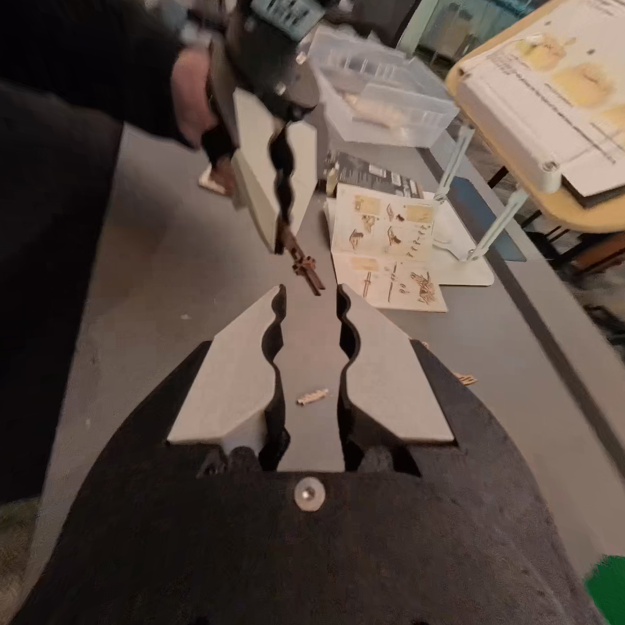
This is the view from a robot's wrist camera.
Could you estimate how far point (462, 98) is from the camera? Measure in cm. ~35.4 centimetres
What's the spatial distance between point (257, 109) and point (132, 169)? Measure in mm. ~245 millimetres
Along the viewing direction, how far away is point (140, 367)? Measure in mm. ~219 millimetres
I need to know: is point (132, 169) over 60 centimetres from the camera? no
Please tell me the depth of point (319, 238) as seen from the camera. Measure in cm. ~36.7 centimetres
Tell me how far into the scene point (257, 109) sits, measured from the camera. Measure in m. ~0.172 metres
